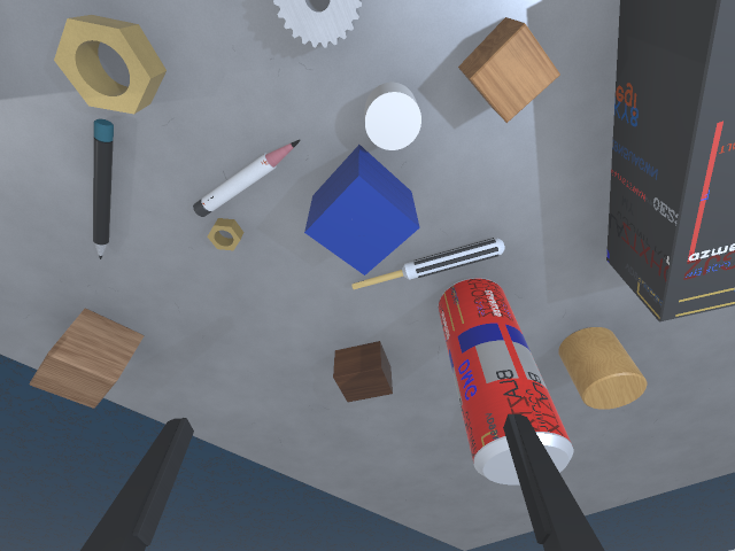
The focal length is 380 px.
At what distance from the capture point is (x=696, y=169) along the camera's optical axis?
6.89 inches

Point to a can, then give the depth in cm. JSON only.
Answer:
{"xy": [496, 378], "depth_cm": 22.2}

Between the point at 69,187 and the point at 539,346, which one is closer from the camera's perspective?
the point at 69,187

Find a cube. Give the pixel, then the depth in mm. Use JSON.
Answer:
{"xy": [509, 68], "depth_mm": 181}

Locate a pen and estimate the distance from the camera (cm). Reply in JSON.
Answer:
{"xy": [241, 180], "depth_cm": 23.6}

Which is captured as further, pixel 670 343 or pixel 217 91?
pixel 670 343

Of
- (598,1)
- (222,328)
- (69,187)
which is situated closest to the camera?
(598,1)

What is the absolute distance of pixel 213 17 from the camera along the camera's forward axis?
0.193m

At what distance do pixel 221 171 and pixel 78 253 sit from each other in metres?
0.133

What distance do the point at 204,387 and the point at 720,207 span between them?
411 millimetres

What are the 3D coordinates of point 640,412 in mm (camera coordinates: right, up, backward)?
(296, -149, -417)

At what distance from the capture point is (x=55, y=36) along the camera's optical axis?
19.7 centimetres

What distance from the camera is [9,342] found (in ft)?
1.107

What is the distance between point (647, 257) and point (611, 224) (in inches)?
1.64

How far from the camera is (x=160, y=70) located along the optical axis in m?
0.201

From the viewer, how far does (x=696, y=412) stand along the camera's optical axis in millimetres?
418

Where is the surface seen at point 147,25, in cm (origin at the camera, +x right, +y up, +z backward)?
(-11.1, 12.6, -19.4)

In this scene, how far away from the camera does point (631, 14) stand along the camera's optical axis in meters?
0.184

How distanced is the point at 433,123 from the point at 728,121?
13.2 cm

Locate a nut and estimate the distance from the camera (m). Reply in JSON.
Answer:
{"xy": [223, 240], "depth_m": 0.269}

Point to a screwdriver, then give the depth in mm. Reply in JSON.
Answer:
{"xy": [442, 262], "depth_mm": 274}

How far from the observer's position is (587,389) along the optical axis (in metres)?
0.306

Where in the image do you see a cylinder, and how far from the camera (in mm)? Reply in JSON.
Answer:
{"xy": [392, 116], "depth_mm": 202}
